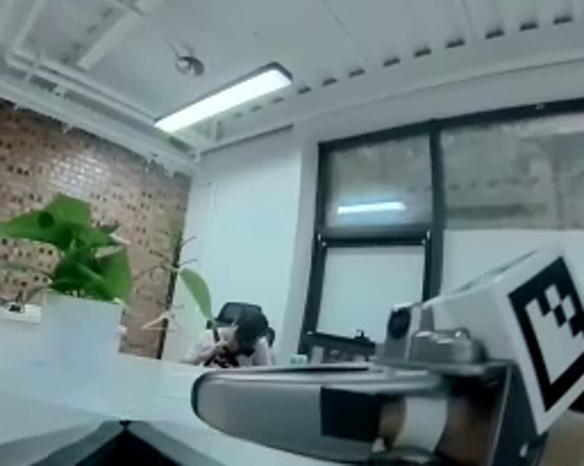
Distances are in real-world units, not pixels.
Q: Distance, pixel [246, 142] to pixel [435, 182]?
A: Going straight from pixel [246, 142] to pixel [435, 182] covers 5.6 ft.
Q: How far back from the lens is pixel [401, 171]?
A: Pixel [401, 171] sits 9.5 ft from the camera.
Q: Taking 20 ft as the threshold, is pixel [285, 192] beyond it from the camera? Yes or no?
A: no
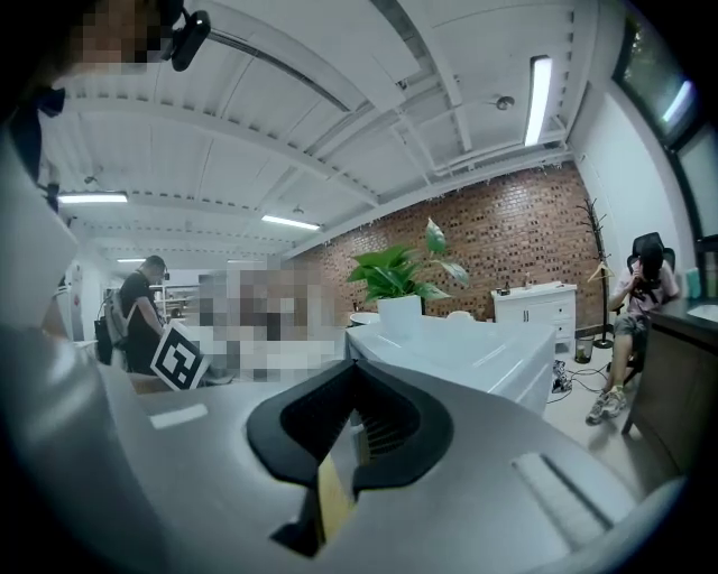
Q: Distance, pixel [453, 303] to pixel [257, 192]?
A: Going straight from pixel [453, 303] to pixel [257, 192] covers 12.2 ft.
Q: How far back from the lens is pixel [257, 192]?
A: Pixel [257, 192] sits 8.0 ft from the camera.
Q: Taking 3 ft as the threshold, is pixel [453, 303] beyond it from the camera? Yes or no?
A: yes
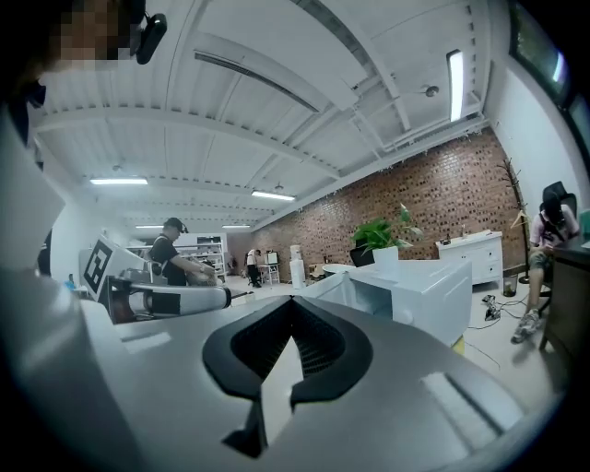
Q: Distance, pixel [366, 279] to pixel [243, 274]?
A: Going straight from pixel [366, 279] to pixel [243, 274] covers 18.0 ft.
Q: How far back from the lens is pixel [369, 230]?
A: Pixel [369, 230] sits 1.6 ft from the camera.
Q: Taking 7 ft as the threshold, is pixel [243, 274] beyond it from the camera? Yes or no?
A: yes
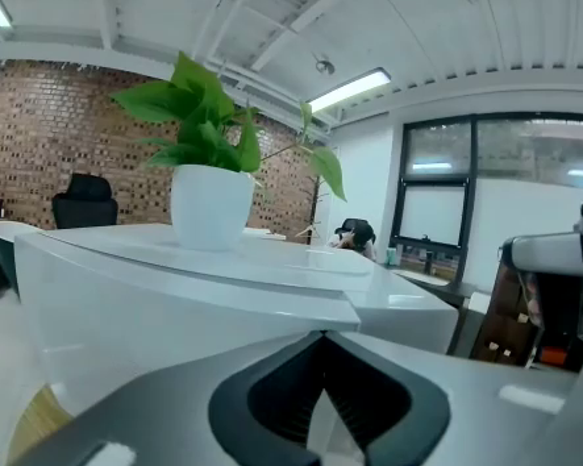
Q: Distance, pixel [371, 173] to pixel [370, 315]?
A: Going straight from pixel [371, 173] to pixel [370, 315] covers 9.1 ft.
Q: How far back from the lens is pixel [371, 173]?
A: Pixel [371, 173] sits 8.3 ft from the camera.
Q: Taking 0.6 ft as the threshold, is pixel [370, 315] beyond it from the camera? Yes or no?
A: no
